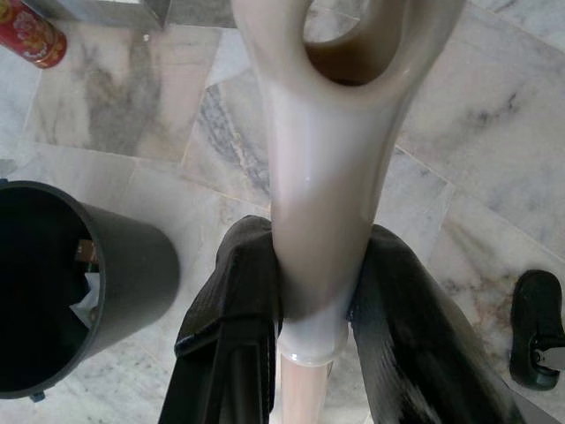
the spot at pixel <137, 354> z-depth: 0.75 m
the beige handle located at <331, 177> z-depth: 0.06 m
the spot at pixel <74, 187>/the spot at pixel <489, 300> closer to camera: the spot at pixel <489, 300>
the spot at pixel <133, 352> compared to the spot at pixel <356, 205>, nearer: the spot at pixel <356, 205>
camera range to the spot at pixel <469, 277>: 0.66 m
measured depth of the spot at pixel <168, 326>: 0.74 m
